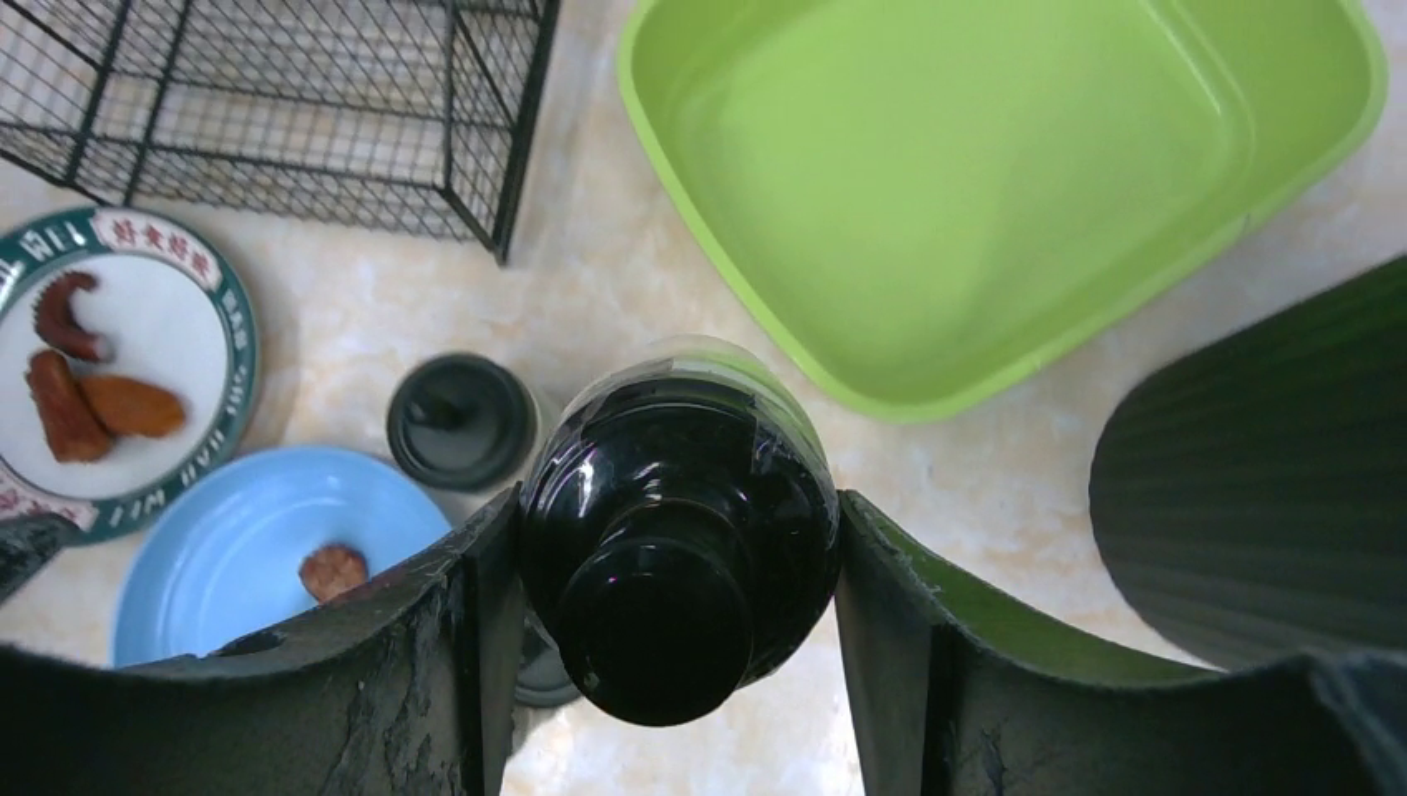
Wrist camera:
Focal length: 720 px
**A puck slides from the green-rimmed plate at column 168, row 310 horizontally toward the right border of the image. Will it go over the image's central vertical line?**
yes

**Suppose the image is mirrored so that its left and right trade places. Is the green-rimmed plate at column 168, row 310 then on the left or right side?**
right

